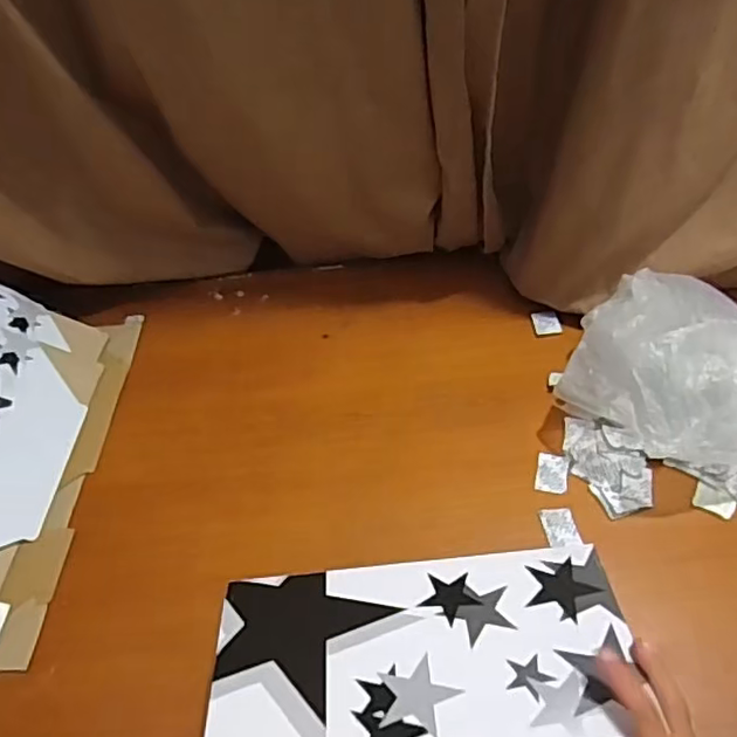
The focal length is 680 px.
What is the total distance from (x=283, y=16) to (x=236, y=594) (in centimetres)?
48.2

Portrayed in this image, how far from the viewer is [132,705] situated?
0.56 m

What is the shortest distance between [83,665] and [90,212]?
0.47 metres

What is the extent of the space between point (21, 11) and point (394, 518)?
561 mm

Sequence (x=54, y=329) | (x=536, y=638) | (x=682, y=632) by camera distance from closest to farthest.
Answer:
(x=536, y=638) < (x=682, y=632) < (x=54, y=329)

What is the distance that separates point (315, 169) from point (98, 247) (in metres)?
0.28

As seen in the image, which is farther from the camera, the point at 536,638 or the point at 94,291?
the point at 94,291

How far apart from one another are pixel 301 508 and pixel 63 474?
0.26 meters

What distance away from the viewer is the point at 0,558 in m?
0.64

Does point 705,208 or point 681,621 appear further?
point 705,208

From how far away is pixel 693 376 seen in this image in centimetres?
59.1

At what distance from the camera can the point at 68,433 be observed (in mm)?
725

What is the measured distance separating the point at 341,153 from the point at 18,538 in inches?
19.51

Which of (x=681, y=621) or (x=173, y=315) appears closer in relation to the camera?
(x=681, y=621)

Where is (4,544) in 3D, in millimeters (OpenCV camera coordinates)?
(-350, 169, 651)

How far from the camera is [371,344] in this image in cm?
77.9

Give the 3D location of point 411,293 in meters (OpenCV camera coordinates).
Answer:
(0.052, -0.092, 0.829)

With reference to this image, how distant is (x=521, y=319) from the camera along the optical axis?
782 mm

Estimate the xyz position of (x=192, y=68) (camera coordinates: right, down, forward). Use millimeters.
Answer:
(-158, -270, 611)

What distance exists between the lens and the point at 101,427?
739 mm

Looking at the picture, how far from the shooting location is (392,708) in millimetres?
427

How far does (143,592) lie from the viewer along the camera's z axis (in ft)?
2.01

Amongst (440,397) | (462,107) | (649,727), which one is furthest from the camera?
(440,397)
